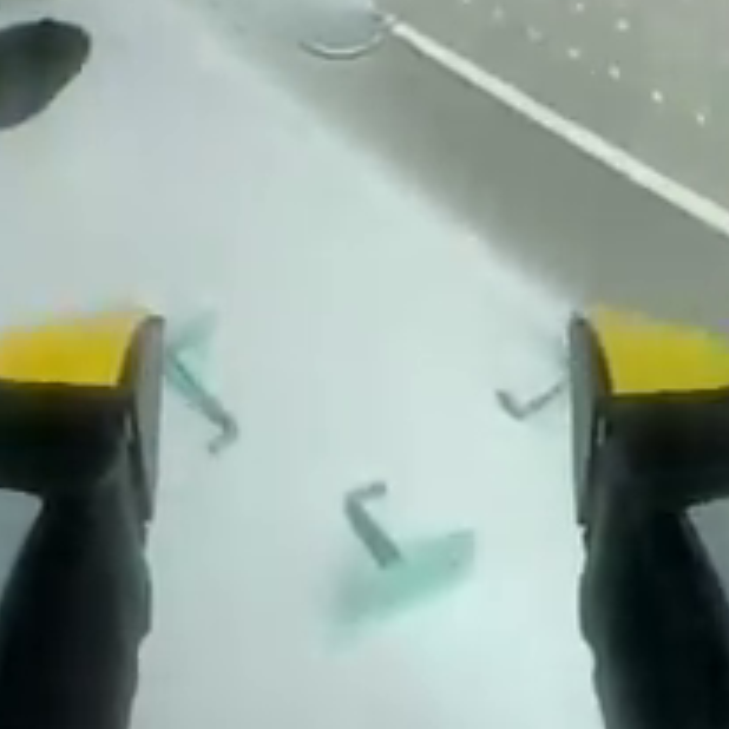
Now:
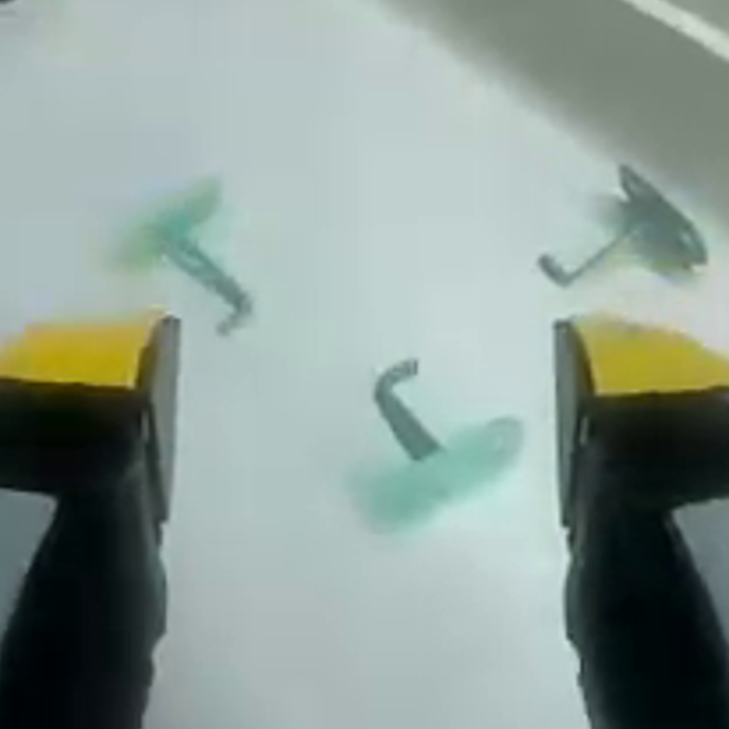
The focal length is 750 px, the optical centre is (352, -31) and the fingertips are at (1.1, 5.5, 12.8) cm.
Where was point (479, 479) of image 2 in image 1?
[436, 586]
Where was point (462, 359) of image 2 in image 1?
[425, 481]
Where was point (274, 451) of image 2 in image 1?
[254, 554]
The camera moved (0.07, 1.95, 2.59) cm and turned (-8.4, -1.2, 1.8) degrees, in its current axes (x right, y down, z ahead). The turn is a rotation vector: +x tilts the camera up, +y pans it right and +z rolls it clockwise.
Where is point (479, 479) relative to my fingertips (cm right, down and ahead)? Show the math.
In image 1: (436, 586)
Lens distortion: too large to triangulate
Depth: about 16.1 cm
Right of the camera: about 3.3 cm
Down from the camera: about 13.4 cm
Offset = (right, down, depth) - fingertips = (3.3, 13.4, 16.1) - (1.1, 5.5, 12.8) = (2.2, 7.9, 3.3) cm
Is that point where the fingertips would close? no
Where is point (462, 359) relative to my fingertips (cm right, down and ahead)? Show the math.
In image 1: (425, 481)
Lens distortion: too large to triangulate
Depth: about 19.4 cm
Right of the camera: about 3.2 cm
Down from the camera: about 11.3 cm
Offset = (right, down, depth) - fingertips = (3.2, 11.3, 19.4) - (1.1, 5.5, 12.8) = (2.1, 5.8, 6.6) cm
Is that point where the fingertips would close? no
